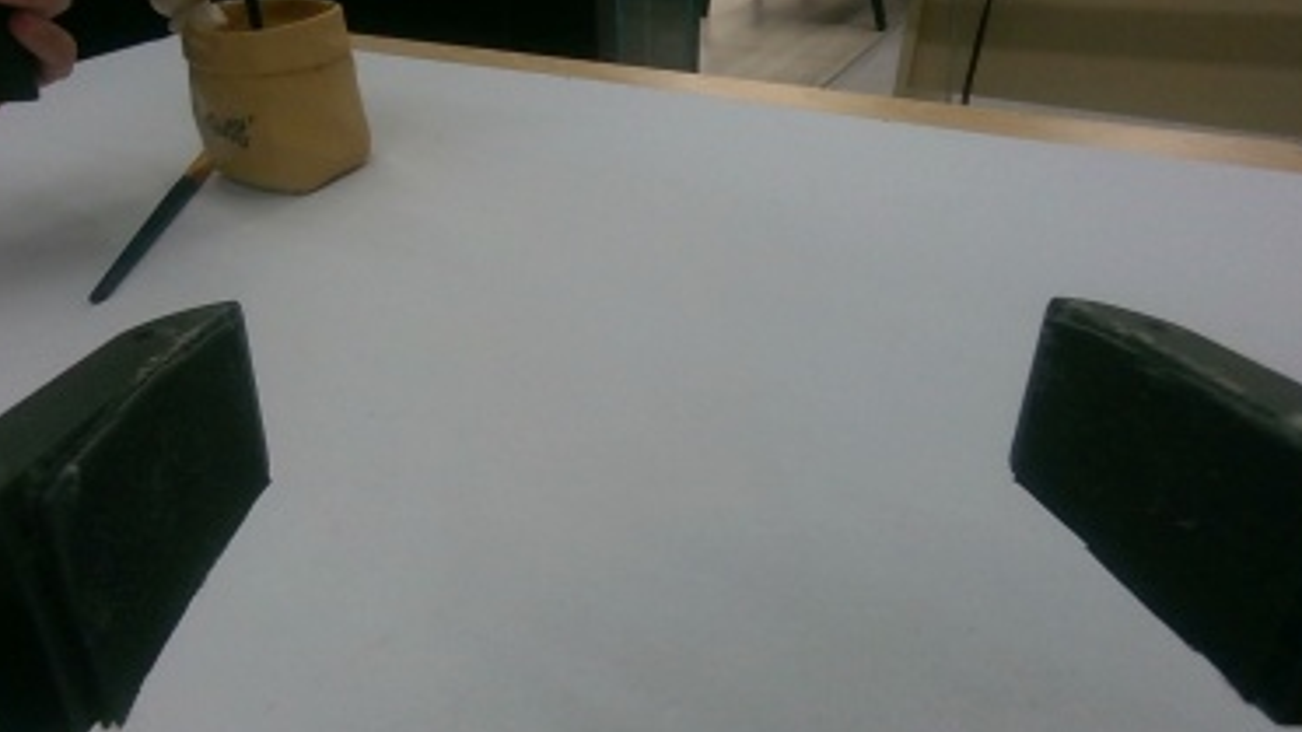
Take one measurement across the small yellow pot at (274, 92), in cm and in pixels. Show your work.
Actual span ≈ 7.9 cm
Edges: (193, 111), (354, 78)
Apparent span = √((354 − 193)² + (111 − 78)²) = 164 px
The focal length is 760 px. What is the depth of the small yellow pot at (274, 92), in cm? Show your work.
Distance = focal length × actual span / apparent span = 760 × 7.9 / 164 = 36.6 cm
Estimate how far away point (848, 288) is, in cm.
27.6
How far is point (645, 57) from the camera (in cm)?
189.7
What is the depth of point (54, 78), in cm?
32.5
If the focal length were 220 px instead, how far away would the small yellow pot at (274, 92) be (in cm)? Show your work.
Distance = focal length × actual span / apparent span = 220 × 7.9 / 164 = 10.6 cm
